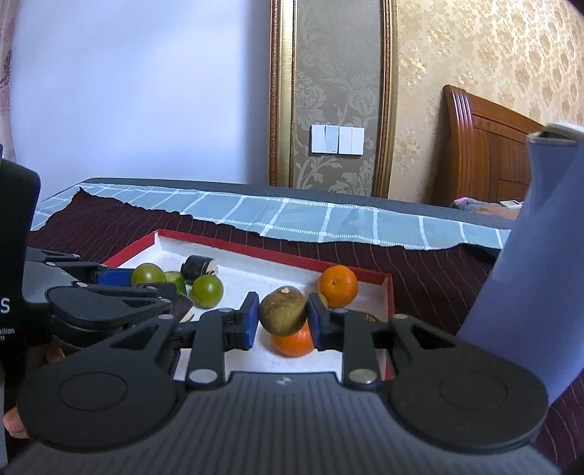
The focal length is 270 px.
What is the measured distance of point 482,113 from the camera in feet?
2.517

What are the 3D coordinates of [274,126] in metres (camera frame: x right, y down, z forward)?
(-0.027, -0.316, 0.784)

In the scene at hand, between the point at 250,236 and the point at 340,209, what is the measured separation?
19.3 centimetres

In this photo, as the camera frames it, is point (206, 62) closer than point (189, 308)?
No

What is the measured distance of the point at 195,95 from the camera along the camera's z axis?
82.4 centimetres

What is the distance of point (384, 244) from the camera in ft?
1.349

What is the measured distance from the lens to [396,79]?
730 mm

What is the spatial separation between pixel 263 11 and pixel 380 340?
3.246 ft

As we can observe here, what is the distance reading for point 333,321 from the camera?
3.92 inches

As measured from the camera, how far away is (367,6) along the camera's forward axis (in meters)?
0.625

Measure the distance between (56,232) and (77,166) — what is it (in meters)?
0.689

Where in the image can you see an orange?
[294,341]

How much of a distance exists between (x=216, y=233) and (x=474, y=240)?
464mm

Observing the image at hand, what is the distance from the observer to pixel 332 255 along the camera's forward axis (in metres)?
0.373

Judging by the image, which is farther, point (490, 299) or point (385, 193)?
point (385, 193)

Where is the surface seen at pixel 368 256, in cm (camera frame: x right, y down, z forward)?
(12.0, 3.6, 37.0)

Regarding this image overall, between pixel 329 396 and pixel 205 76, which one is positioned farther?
pixel 205 76

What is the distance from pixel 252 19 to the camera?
707mm

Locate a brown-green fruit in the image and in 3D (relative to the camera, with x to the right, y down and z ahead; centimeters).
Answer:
(283, 310), at (0.0, 3.8, 12.7)
